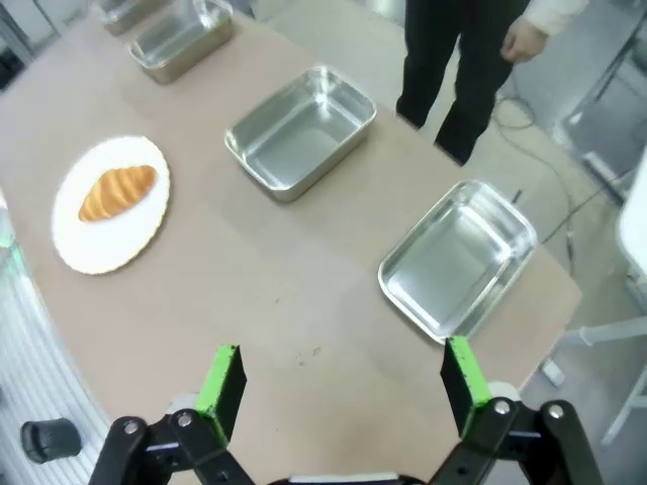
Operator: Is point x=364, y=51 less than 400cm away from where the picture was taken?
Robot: Yes
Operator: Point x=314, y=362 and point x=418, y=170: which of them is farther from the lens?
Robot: point x=418, y=170
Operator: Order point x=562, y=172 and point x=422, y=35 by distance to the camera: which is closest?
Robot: point x=422, y=35
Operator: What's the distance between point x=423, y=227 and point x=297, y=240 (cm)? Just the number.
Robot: 15.4
